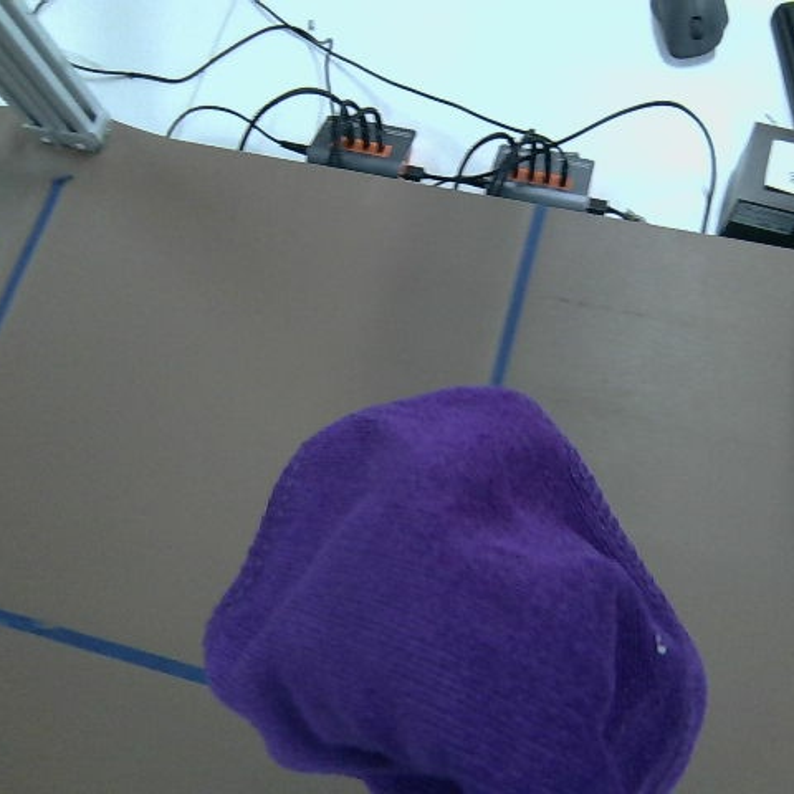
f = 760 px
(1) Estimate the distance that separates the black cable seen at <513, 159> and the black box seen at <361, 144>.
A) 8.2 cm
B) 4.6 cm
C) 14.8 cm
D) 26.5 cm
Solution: C)
